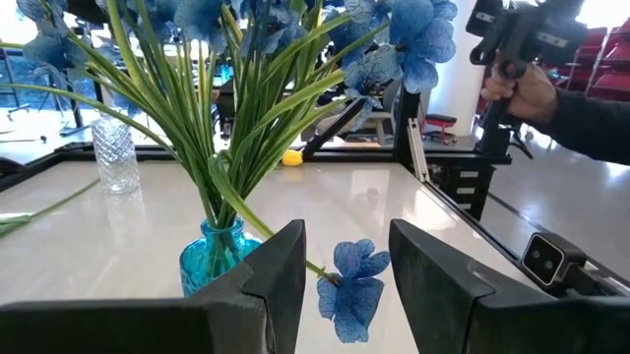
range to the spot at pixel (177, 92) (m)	0.20
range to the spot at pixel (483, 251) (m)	0.42
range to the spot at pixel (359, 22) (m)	0.16
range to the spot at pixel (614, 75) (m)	3.93
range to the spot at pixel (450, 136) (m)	3.79
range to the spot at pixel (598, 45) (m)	4.04
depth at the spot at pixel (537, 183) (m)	3.19
